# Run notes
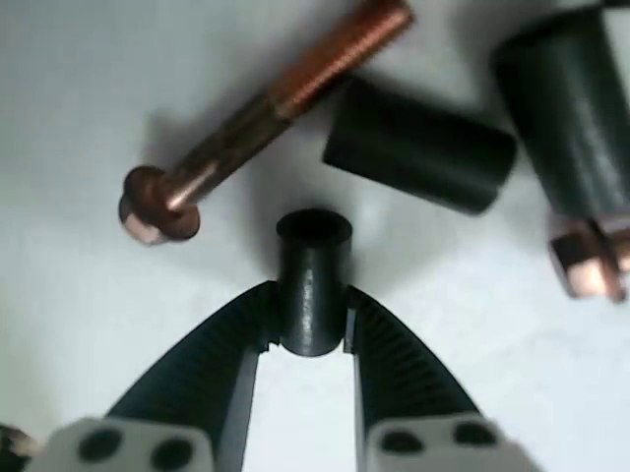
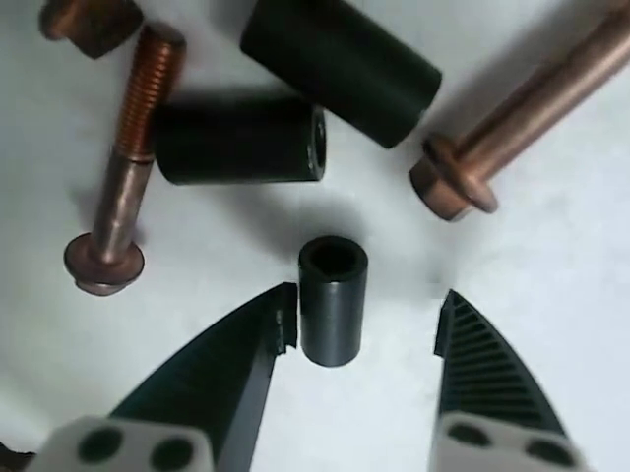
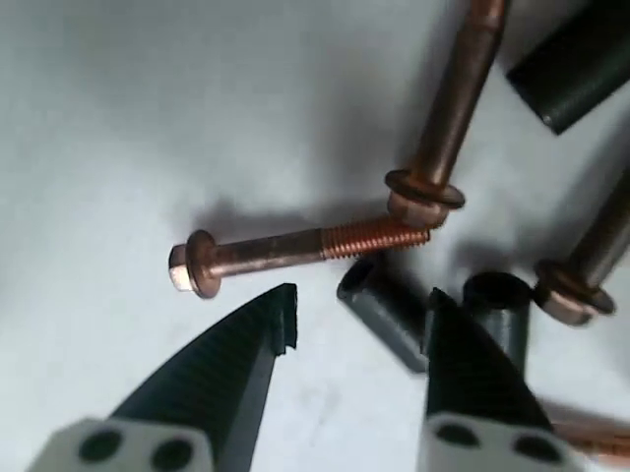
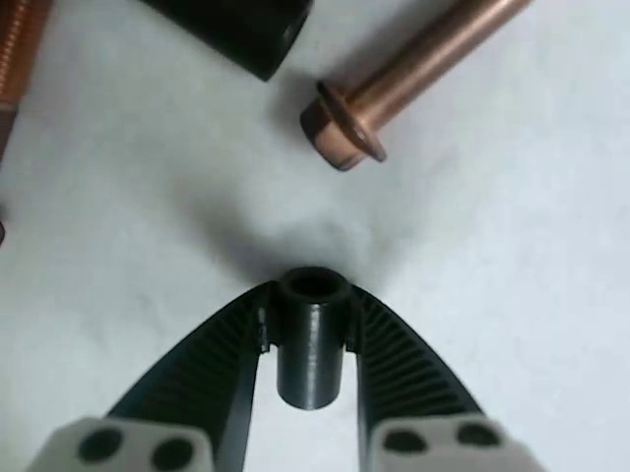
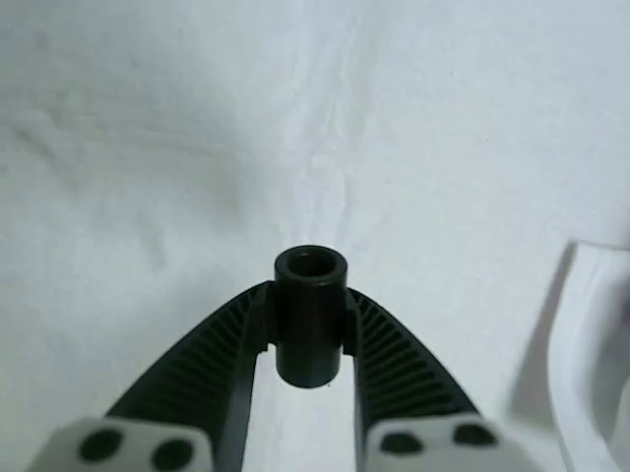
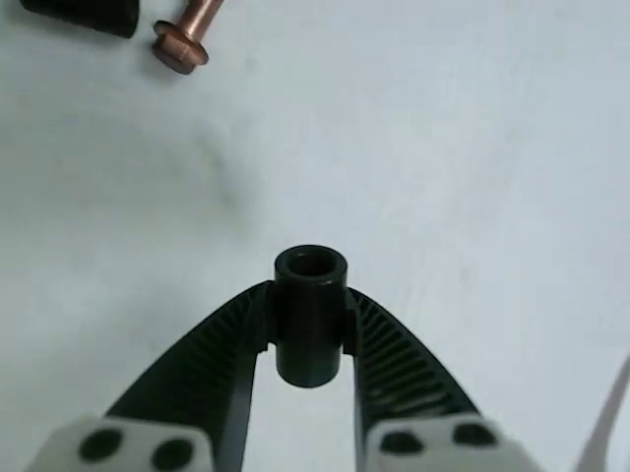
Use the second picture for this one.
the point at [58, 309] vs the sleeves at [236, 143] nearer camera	sleeves at [236, 143]
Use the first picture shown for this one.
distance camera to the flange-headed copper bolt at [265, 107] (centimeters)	8.9
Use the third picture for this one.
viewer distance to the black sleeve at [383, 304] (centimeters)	12.3
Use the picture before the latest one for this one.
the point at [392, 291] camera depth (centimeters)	18.4
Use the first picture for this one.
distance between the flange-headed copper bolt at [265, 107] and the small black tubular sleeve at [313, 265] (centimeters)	3.7
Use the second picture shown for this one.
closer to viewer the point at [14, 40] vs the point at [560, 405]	point at [14, 40]
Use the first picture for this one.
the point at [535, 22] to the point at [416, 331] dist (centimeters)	8.0
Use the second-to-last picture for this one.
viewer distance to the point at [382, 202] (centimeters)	17.5
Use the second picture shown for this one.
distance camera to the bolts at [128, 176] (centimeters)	10.7
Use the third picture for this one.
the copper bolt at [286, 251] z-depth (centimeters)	11.8
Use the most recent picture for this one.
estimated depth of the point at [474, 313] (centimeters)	19.6
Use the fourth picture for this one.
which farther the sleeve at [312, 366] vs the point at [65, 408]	point at [65, 408]
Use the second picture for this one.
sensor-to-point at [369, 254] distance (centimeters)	12.0
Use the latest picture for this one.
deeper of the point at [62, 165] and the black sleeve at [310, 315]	point at [62, 165]
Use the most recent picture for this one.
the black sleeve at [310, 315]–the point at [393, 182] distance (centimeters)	8.4
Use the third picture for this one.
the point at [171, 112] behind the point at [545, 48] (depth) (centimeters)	2.4
